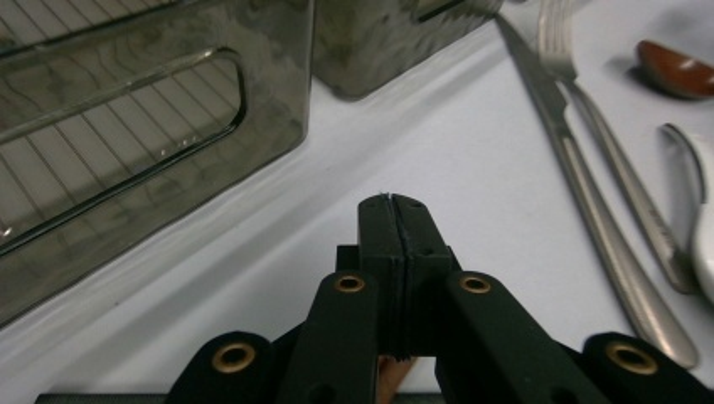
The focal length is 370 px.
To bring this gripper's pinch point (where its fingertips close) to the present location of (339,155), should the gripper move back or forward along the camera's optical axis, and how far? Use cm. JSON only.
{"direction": "forward", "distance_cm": 5.2}

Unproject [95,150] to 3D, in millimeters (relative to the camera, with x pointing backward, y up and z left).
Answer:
(-145, 21, 105)

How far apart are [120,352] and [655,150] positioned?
265 mm

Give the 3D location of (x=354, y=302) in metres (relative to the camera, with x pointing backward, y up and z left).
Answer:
(-0.064, -0.017, 0.000)

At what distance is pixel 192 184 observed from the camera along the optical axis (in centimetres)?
12.8

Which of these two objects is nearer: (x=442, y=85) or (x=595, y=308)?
(x=595, y=308)

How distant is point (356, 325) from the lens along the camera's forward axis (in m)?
0.058

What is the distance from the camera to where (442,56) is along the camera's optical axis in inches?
8.55

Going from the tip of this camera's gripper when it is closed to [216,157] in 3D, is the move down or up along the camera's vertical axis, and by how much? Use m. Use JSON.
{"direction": "up", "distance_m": 0.023}

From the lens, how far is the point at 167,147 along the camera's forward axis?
0.151 meters

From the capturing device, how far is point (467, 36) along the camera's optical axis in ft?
0.765

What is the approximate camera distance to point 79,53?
0.073m

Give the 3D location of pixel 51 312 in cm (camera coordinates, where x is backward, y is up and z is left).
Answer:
(-11.5, -3.5, 9.7)

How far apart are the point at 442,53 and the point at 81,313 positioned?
213mm

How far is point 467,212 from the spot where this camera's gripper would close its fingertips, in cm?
6.0

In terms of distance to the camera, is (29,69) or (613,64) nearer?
(29,69)

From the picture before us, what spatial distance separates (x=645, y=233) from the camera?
0.165 metres

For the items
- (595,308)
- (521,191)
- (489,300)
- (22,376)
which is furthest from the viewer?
(521,191)

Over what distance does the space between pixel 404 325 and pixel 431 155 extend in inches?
4.43

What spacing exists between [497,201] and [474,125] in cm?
4.6

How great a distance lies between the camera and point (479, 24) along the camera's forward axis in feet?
0.778

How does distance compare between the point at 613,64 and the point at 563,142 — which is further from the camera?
the point at 613,64

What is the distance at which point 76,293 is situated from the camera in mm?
118

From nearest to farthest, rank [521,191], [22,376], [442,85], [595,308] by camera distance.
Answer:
1. [22,376]
2. [595,308]
3. [521,191]
4. [442,85]

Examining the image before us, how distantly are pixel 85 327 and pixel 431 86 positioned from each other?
0.608 ft

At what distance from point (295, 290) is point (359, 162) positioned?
0.065m

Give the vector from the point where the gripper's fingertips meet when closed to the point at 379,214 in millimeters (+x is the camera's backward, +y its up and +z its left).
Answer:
(22, 4, 4)
